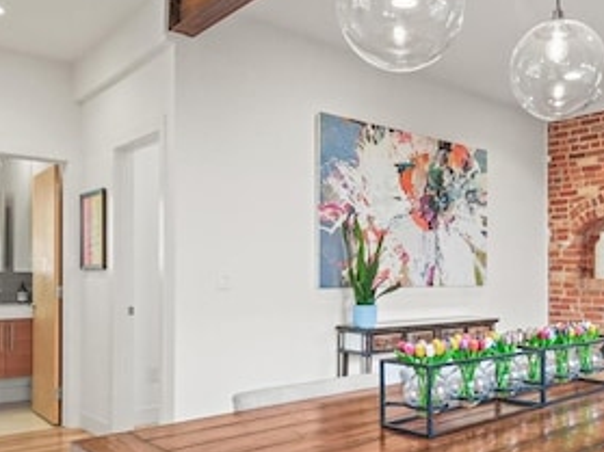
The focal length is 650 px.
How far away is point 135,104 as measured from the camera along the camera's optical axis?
4.33 m

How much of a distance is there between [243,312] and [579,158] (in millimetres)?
3410

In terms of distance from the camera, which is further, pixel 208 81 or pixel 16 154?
pixel 16 154

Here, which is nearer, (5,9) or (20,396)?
(5,9)

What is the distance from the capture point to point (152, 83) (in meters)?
4.10

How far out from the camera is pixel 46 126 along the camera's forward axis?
5101 millimetres

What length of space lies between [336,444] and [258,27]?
312 centimetres

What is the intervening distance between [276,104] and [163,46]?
2.25 feet

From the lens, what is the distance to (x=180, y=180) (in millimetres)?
3745

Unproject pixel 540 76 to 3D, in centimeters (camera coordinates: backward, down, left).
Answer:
(-233, -56, -89)

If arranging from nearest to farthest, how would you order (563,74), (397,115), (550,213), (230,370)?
(563,74) < (230,370) < (397,115) < (550,213)

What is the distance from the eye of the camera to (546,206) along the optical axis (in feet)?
18.7

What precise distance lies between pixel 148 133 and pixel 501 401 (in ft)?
9.77

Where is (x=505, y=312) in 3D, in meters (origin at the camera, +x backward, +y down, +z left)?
(-5.26, 0.74, -1.74)

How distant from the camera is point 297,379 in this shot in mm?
4007

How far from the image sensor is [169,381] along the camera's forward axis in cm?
363

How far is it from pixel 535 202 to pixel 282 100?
272 centimetres

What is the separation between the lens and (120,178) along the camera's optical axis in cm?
467

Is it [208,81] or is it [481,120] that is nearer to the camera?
[208,81]

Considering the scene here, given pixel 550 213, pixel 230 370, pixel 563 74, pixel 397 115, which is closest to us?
pixel 563 74

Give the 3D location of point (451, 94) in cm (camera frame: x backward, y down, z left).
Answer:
(-509, -104, -120)

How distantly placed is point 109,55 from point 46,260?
1836 millimetres
